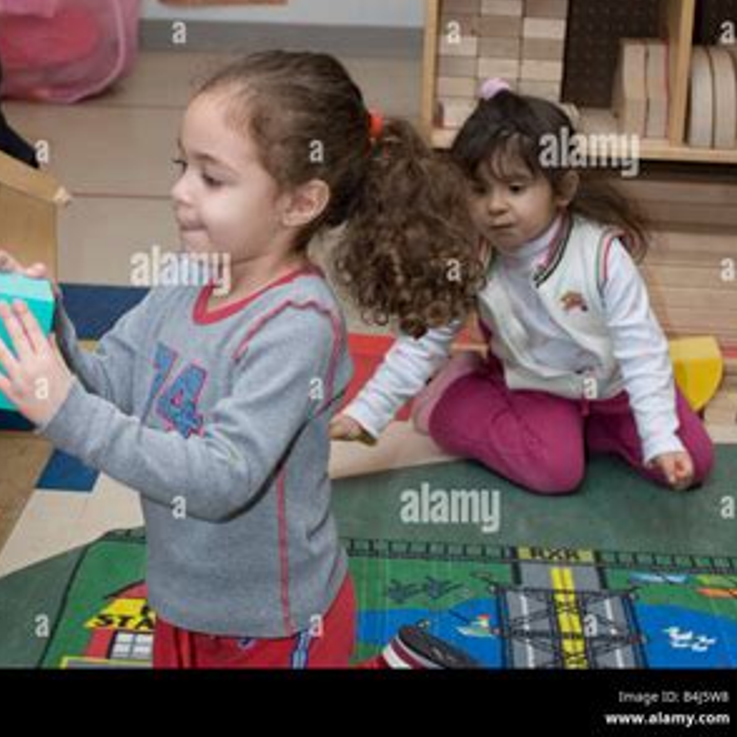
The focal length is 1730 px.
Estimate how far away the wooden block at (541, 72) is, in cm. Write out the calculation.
Edge pixels: (520, 70), (563, 72)
True size ≈ 8.2 cm
Apparent size = √((563 - 520)² + (72 - 70)²) = 43 px
Distance from the camera = focal length · true size / apparent size = 1730 · 8.2 / 43 = 329.9 cm
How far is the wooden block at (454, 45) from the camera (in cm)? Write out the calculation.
Edge pixels: (438, 45), (477, 46)
True size ≈ 7.3 cm
Apparent size = √((477 - 438)² + (46 - 45)²) = 39 px
Distance from the camera = focal length · true size / apparent size = 1730 · 7.3 / 39 = 323.8 cm
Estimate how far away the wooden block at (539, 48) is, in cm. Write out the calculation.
Edge pixels: (520, 48), (564, 50)
True size ≈ 8.3 cm
Apparent size = √((564 - 520)² + (50 - 48)²) = 44 px
Distance from the camera = focal length · true size / apparent size = 1730 · 8.3 / 44 = 326.3 cm
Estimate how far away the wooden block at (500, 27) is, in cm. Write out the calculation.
Edge pixels: (478, 26), (522, 27)
True size ≈ 8.3 cm
Apparent size = √((522 - 478)² + (27 - 26)²) = 44 px
Distance from the camera = focal length · true size / apparent size = 1730 · 8.3 / 44 = 326.3 cm
